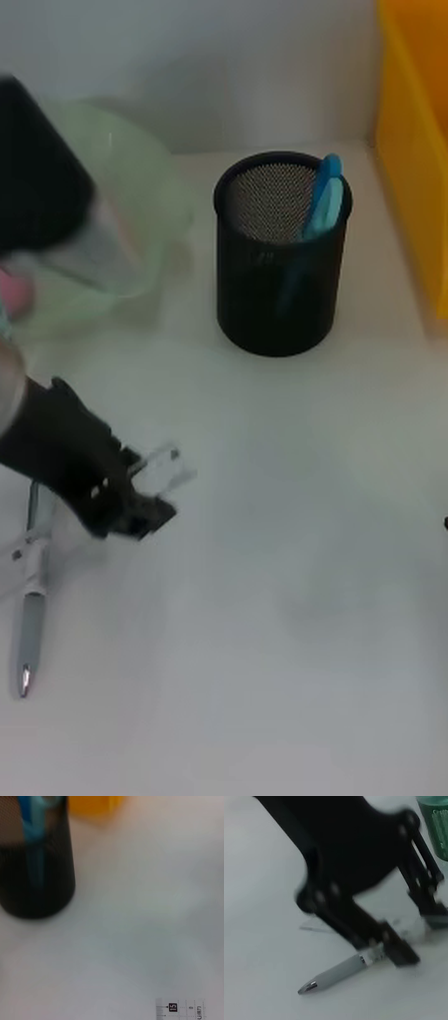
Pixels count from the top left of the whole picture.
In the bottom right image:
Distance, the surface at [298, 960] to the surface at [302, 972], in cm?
Around 1.6 centimetres.
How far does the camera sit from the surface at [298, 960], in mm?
Looks like 443 millimetres.
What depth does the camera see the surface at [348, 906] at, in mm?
It's roughly 311 millimetres from the lens.
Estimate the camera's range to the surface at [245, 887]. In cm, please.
56.2 centimetres, roughly.
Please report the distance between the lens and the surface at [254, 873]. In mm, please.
Close to 575 millimetres.
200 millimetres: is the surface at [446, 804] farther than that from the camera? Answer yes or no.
Yes.
